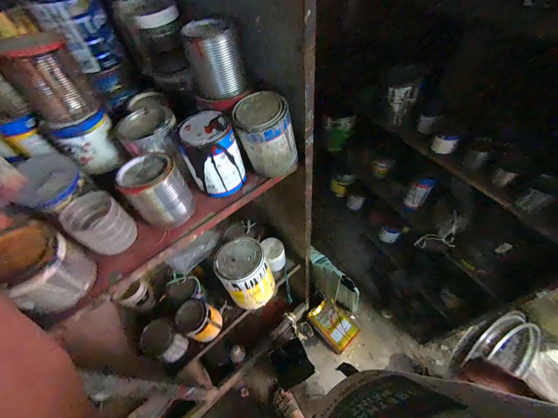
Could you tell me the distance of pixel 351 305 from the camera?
140.6 centimetres

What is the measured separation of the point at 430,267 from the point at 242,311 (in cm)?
102.3

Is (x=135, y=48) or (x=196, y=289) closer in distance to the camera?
(x=135, y=48)

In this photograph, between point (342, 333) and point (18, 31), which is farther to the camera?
point (342, 333)

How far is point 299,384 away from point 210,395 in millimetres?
446

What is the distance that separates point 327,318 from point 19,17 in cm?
150.0

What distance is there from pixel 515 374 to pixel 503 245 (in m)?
0.942

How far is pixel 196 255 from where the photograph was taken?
834 millimetres

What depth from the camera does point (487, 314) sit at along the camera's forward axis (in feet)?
3.843

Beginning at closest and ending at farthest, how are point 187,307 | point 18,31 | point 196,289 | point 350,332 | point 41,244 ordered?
point 41,244
point 18,31
point 187,307
point 196,289
point 350,332

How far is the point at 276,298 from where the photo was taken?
1.378 m

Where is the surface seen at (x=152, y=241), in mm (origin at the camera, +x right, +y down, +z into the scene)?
(-258, 67, 503)

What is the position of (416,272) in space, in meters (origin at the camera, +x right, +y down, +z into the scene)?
(0.759, 0.349, 1.359)

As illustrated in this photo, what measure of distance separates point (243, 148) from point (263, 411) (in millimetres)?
1341

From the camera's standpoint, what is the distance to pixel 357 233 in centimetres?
154.4

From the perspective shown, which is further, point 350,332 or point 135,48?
point 350,332

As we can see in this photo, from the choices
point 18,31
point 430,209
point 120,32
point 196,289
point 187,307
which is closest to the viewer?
point 18,31

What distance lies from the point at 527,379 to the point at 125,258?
1.774m

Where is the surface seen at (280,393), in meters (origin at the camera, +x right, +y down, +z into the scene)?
(0.009, 0.928, 1.237)

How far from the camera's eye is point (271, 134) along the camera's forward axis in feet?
1.407

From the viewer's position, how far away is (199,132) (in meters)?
0.434

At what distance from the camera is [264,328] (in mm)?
1335

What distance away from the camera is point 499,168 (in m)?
0.620
